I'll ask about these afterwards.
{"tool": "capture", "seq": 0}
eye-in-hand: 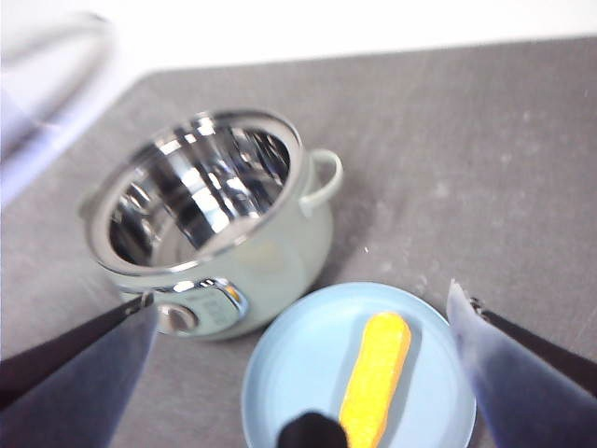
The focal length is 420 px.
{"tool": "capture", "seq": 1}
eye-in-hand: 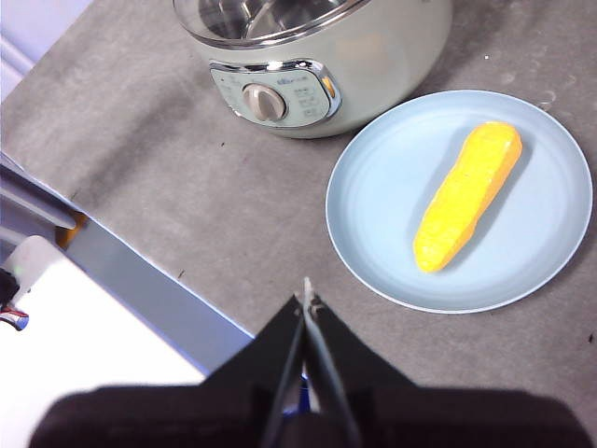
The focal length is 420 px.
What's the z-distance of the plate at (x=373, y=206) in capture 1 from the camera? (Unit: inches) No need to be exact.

around 15 in

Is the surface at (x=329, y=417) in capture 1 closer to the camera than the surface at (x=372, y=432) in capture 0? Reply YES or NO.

YES

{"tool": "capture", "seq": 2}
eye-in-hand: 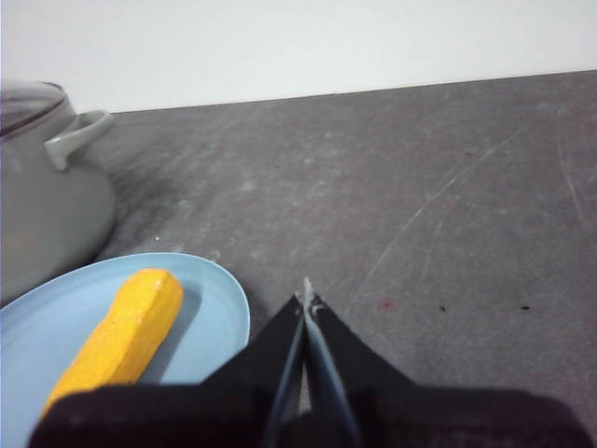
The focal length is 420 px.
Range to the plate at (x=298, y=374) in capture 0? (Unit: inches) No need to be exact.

around 16 in

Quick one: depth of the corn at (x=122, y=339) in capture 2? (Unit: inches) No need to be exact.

around 10 in

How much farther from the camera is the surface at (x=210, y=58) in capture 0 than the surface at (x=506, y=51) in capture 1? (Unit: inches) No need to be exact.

21 in

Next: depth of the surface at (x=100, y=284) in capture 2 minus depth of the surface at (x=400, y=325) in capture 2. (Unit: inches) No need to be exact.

around 2 in

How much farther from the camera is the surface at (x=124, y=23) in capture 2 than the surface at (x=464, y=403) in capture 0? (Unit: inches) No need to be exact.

16 in

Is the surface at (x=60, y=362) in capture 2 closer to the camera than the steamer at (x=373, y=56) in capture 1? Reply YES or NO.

YES

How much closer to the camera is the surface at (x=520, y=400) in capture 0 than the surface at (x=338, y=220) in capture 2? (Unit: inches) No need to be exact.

12 in

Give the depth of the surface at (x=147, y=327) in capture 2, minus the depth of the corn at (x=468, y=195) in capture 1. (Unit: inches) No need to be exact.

-2 in

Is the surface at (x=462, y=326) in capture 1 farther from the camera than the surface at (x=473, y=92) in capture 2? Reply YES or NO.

NO

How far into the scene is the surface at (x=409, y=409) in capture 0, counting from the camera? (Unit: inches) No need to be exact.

around 14 in

